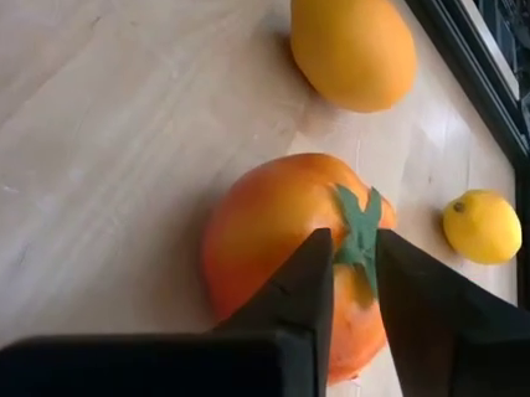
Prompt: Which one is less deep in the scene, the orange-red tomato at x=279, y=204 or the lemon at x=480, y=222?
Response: The orange-red tomato.

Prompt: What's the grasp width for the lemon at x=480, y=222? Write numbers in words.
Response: Six centimetres.

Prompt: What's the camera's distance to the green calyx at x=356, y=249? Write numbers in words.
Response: Twelve centimetres.

